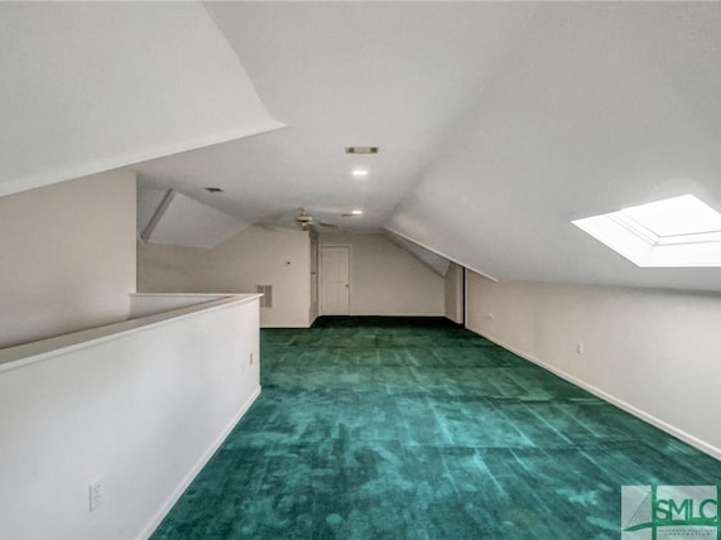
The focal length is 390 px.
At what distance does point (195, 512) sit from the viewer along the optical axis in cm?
210

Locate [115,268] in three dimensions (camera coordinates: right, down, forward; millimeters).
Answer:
(-2419, -18, 3754)

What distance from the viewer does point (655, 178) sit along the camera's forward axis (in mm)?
1888

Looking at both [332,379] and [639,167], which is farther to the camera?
[332,379]

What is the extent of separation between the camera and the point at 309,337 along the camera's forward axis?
7.45m

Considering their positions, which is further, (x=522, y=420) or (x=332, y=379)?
(x=332, y=379)

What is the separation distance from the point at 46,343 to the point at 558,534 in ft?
8.27

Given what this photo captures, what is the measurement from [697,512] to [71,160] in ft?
12.2

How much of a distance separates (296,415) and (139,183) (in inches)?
123

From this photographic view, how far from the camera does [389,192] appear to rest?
4.67 metres

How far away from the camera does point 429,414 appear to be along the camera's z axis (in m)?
3.59

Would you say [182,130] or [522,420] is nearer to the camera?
[182,130]

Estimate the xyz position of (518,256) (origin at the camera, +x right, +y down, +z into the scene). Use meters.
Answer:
(1.80, -0.15, 4.53)

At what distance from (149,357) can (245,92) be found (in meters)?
1.49

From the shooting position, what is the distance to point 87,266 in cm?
340

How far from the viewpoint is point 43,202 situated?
2957 mm

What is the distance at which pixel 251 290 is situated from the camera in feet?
28.2

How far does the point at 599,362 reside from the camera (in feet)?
13.5

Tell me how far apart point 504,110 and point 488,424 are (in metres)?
2.55

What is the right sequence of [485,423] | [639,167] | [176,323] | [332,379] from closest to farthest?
[639,167] → [176,323] → [485,423] → [332,379]

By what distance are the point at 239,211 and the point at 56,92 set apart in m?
4.87

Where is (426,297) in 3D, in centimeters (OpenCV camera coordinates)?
(174, 73, 1051)

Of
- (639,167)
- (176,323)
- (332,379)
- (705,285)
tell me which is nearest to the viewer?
(639,167)
